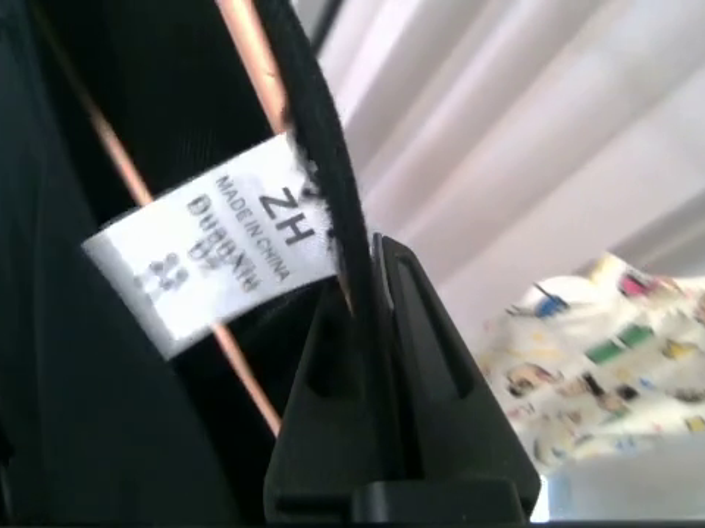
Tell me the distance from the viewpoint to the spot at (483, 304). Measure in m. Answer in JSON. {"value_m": 1.093}
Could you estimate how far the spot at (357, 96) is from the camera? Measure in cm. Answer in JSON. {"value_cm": 115.7}
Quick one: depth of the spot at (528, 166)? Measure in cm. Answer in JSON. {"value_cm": 92.5}
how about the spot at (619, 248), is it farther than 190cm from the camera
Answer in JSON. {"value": false}
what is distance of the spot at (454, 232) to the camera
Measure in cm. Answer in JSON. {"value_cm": 109.6}
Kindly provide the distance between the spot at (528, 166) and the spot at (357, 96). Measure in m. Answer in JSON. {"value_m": 0.458}
